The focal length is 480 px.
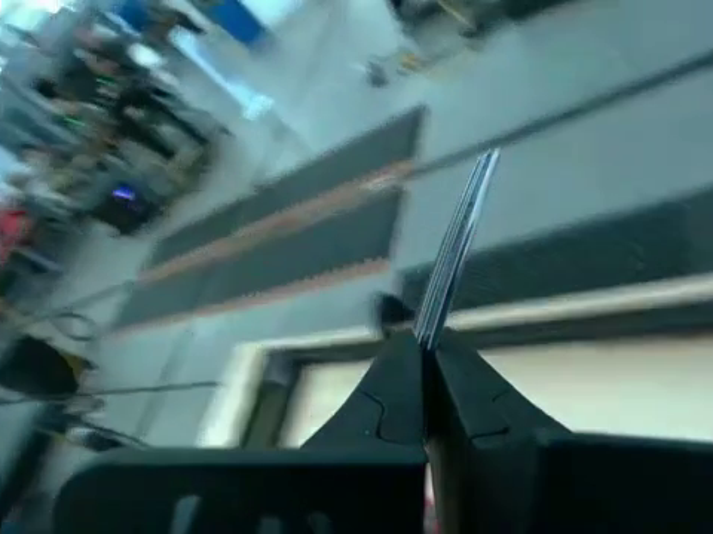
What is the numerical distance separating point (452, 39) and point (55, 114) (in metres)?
3.04

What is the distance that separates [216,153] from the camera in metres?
4.07

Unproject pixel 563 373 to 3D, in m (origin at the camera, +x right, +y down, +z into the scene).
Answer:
(0.163, 0.084, 0.373)

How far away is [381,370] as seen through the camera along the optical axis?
3.15 inches

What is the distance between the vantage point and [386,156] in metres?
2.40

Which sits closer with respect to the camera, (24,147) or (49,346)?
(49,346)

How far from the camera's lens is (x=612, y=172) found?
1481 millimetres

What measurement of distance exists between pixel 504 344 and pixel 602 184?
1278 millimetres

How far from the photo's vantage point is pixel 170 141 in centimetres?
379.7

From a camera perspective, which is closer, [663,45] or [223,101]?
[663,45]

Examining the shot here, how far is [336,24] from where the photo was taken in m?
4.11

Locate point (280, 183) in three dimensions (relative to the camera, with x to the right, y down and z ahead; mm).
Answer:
(-472, -518, 2982)

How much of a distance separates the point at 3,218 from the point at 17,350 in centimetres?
179.1

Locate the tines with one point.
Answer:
[461, 223]

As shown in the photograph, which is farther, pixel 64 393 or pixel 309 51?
pixel 309 51

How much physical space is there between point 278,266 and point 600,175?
1500 millimetres

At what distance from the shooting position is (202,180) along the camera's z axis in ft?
12.81

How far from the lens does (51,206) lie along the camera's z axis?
4151 millimetres
